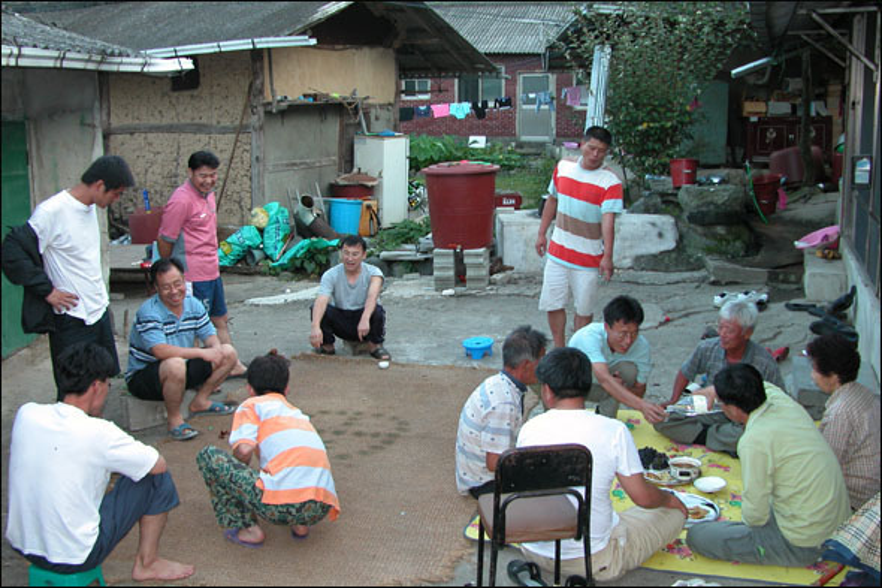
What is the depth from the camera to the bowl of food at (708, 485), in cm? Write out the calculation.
Edge pixels: (693, 484), (727, 484)
Physical span parallel to the image plane ≈ 17.9 cm
Span in pixels = 727 − 693 = 34 px
Focal length ≈ 870 px
Distance from the camera = focal length × physical span / span in pixels = 870 × 17.9 / 34 = 458.0 cm
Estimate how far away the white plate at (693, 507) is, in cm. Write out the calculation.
Edge pixels: (666, 490), (719, 515)
Physical span parallel to the image plane ≈ 29.7 cm
Span in pixels = √((719 − 666)² + (515 − 490)²) = 59 px
Distance from the camera = focal length × physical span / span in pixels = 870 × 29.7 / 59 = 437.9 cm
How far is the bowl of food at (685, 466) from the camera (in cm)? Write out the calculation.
Edge pixels: (668, 468), (701, 468)
Physical span parallel to the image plane ≈ 18.0 cm
Span in pixels = 701 − 668 = 33 px
Distance from the camera = focal length × physical span / span in pixels = 870 × 18.0 / 33 = 474.5 cm
